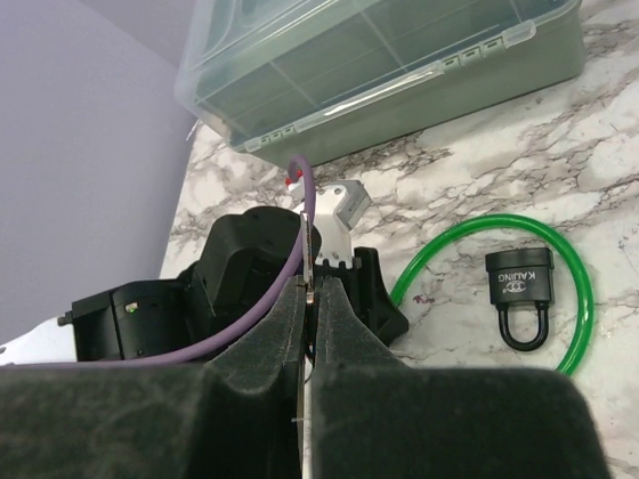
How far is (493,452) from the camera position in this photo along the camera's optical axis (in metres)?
0.029

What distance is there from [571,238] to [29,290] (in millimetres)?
750

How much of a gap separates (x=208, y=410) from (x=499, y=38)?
1.366 feet

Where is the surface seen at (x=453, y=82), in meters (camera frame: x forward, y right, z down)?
(0.441, 0.135, -0.158)

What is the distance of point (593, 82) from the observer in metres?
0.424

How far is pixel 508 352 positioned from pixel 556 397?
40.7cm

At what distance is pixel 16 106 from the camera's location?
721 mm

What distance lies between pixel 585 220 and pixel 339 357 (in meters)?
0.389

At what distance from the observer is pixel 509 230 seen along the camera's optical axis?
1.422 feet

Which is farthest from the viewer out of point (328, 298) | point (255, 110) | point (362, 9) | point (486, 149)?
point (255, 110)

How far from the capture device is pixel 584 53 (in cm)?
41.7

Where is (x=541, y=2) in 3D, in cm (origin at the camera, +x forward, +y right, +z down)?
(35.1, 18.1, -19.3)

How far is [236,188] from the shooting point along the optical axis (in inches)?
29.59

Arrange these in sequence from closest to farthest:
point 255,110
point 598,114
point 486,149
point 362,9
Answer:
point 362,9, point 598,114, point 486,149, point 255,110

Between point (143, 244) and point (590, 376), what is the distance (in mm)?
757

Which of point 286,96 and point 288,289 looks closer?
point 288,289

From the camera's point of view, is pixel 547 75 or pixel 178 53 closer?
pixel 547 75

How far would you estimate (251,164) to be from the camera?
0.748 m

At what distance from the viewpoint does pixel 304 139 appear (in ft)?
1.833

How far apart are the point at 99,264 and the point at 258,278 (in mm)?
613

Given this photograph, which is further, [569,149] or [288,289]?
[569,149]

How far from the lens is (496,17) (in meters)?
0.368

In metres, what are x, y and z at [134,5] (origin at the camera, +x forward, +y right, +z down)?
(0.812, -0.337, -0.427)
